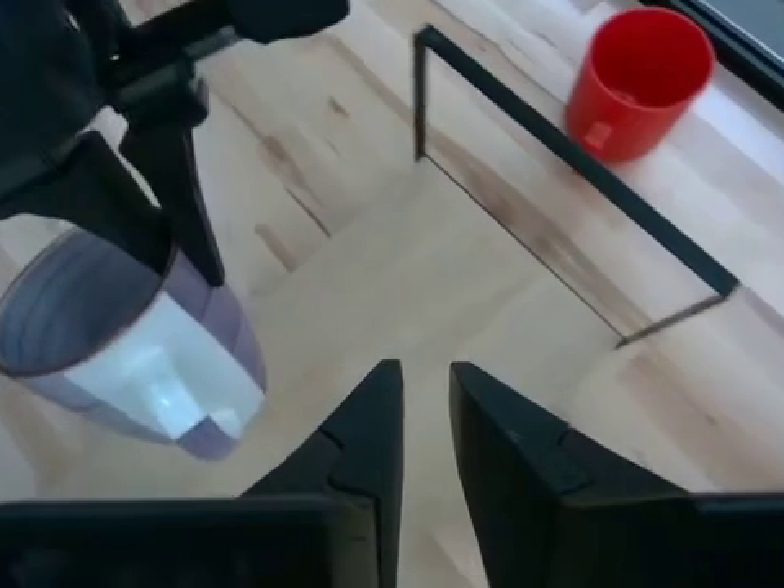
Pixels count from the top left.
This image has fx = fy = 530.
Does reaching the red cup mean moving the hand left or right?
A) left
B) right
B
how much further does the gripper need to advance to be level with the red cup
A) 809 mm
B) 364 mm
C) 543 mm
B
